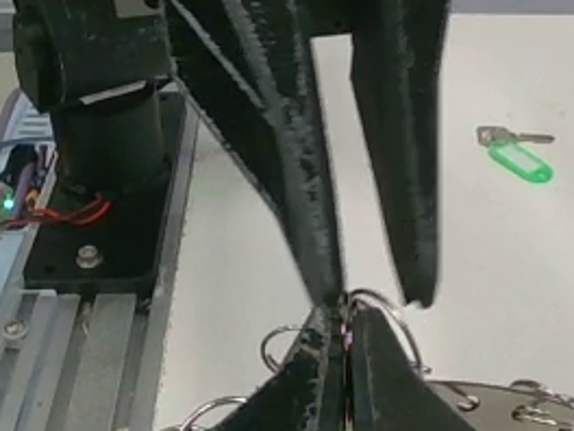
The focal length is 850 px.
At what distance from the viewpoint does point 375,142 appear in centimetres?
16.8

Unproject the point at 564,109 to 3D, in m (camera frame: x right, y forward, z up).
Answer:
(0.201, 0.598, 0.076)

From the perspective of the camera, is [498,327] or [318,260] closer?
[318,260]

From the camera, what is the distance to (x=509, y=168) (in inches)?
21.29

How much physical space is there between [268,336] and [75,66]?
0.546ft

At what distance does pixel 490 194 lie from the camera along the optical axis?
519 mm

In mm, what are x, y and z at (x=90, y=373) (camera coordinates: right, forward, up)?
(-95, 418, -76)

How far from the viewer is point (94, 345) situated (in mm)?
433

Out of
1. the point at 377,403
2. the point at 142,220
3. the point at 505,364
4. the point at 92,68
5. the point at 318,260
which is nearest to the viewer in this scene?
the point at 377,403

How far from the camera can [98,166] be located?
19.64 inches

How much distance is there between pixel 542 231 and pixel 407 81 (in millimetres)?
366

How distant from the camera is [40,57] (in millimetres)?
437

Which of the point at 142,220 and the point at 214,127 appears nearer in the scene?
the point at 214,127

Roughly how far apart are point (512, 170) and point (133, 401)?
281 millimetres

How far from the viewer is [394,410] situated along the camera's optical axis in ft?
0.312

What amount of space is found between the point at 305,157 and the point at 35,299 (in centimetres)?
34.3

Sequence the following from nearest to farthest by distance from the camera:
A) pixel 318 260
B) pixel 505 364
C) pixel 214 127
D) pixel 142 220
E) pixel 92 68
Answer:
pixel 318 260 < pixel 214 127 < pixel 505 364 < pixel 92 68 < pixel 142 220

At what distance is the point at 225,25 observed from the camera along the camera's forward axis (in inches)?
6.79

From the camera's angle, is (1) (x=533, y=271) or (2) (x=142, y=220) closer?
(1) (x=533, y=271)

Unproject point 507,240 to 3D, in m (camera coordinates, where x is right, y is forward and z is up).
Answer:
(0.129, 0.484, -0.015)

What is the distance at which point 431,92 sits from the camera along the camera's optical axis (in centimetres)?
14.9

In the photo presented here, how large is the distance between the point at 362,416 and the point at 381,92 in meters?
0.077
